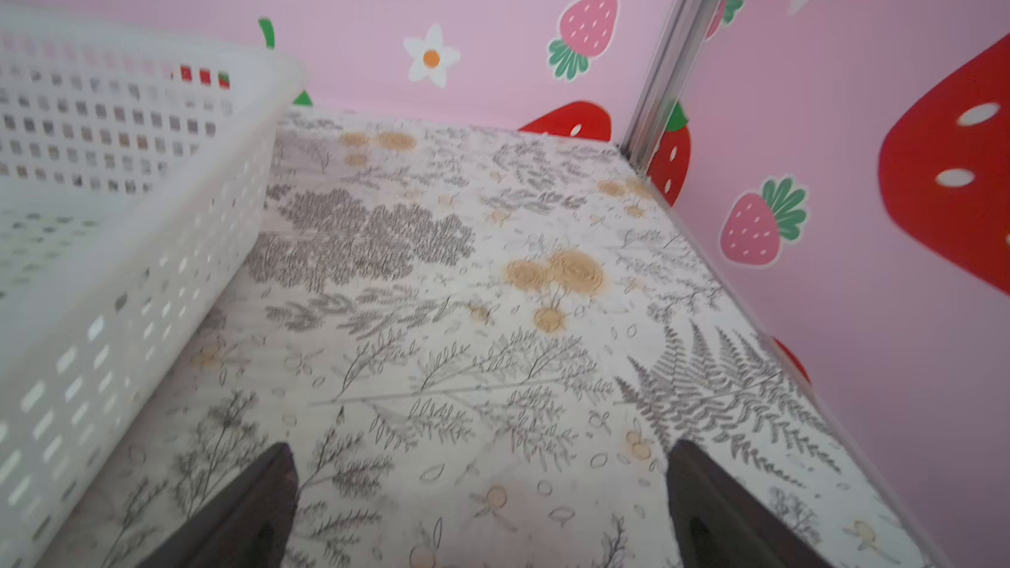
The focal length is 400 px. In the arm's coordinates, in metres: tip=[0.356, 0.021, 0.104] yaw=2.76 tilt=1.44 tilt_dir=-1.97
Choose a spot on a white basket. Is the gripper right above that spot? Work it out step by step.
White basket: pixel (70, 275)
Where the gripper would land: below the image
Offset right in the image ≈ -0.114 m
Offset up in the image ≈ 0.036 m
Image right, in the arm's axes = (cos(yaw), sin(yaw)) = (cos(2.76), sin(2.76)) = (-0.928, 0.372)
Image up, in the arm's axes = (-sin(yaw), cos(yaw)) = (-0.372, -0.928)
Move = offset right · image right + offset up · image up = -0.114 · (-0.928, 0.372) + 0.036 · (-0.372, -0.928) = (0.092, -0.076) m
Target = tip + move = (0.356, 0.021) + (0.092, -0.076) = (0.448, -0.055) m
Distance to move = √(0.092² + (-0.076)²) = 0.119 m
Lined up (within 0.02 m)? 0.119 ≥ 0.02, so no
